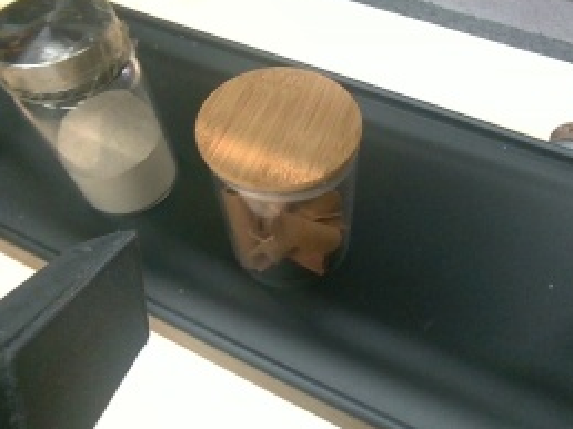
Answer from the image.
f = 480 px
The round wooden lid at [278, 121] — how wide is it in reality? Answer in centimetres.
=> approx. 6.6 cm
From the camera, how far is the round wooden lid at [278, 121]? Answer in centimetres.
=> approx. 19.7 cm
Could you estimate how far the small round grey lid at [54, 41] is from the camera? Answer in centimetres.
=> approx. 19.8 cm
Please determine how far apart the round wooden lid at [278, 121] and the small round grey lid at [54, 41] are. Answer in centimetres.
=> approx. 9.8 cm
